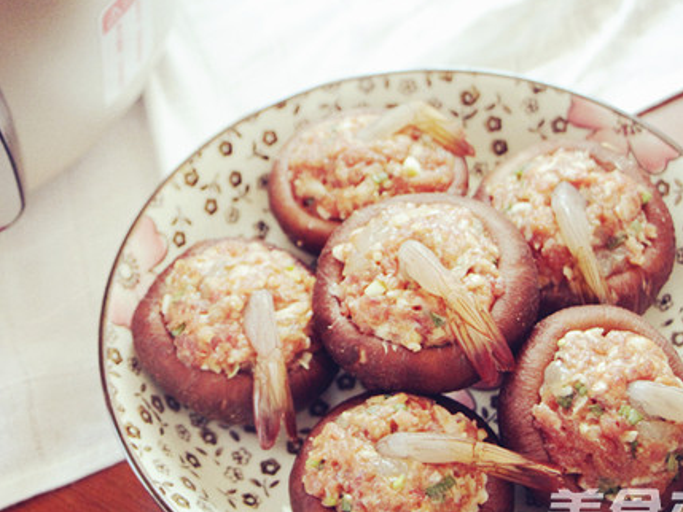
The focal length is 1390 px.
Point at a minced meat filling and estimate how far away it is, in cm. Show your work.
Location: (395, 479)
Opposite edges: (311, 442), (483, 503)
Apparent size = √((483 − 311)² + (503 − 442)²) = 182 px
Physical size ≈ 4.8 cm
Distance from the camera = focal length × physical size / apparent size = 1390 × 4.8 / 182 = 36.7 cm
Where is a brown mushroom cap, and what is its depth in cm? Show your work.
Location: (433, 360)
Opposite edges: (328, 350), (535, 264)
Apparent size = √((535 − 328)² + (350 − 264)²) = 224 px
Physical size ≈ 6.1 cm
Distance from the camera = focal length × physical size / apparent size = 1390 × 6.1 / 224 = 37.9 cm
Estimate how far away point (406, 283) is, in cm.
38.1
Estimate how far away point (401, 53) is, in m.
0.494
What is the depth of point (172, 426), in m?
0.403
